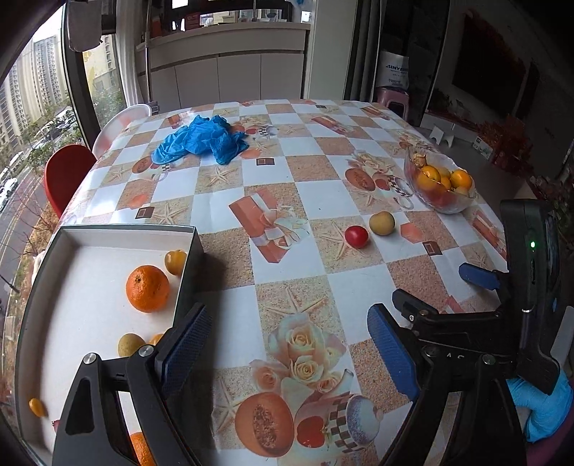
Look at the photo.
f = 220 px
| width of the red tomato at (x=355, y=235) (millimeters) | 23 |
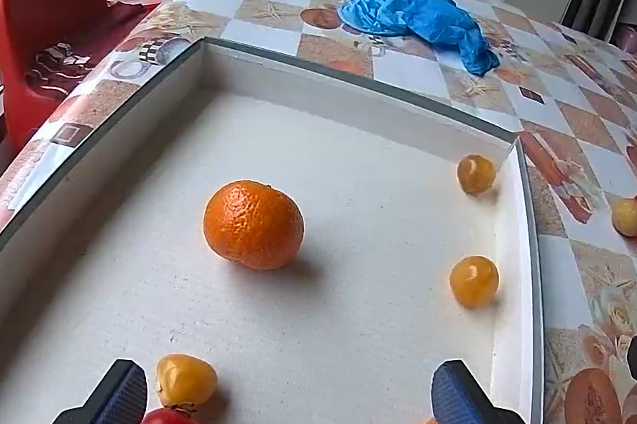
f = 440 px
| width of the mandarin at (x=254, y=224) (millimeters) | 39 |
